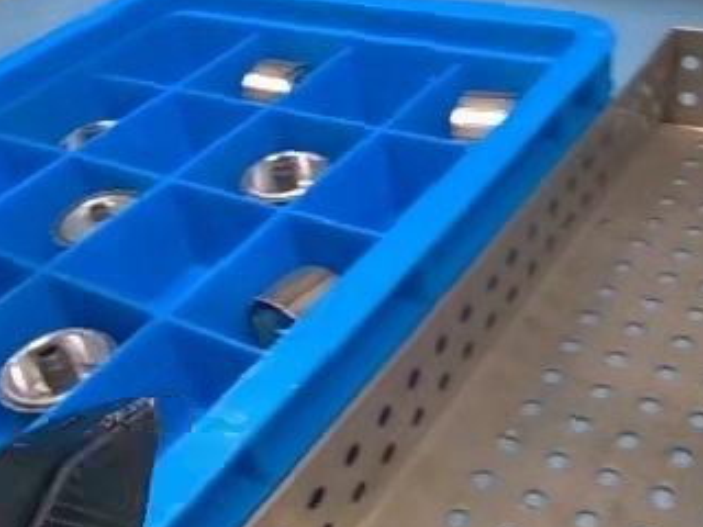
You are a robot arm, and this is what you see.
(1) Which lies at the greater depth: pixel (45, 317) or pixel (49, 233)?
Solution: Pixel (49, 233) is more distant.
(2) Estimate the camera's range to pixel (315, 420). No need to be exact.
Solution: The depth is 0.23 m.
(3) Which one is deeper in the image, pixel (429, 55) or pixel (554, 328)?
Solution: Pixel (429, 55), by depth.
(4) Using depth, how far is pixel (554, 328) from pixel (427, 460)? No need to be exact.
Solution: approx 0.07 m
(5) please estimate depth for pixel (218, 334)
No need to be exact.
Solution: It's 0.26 m away.
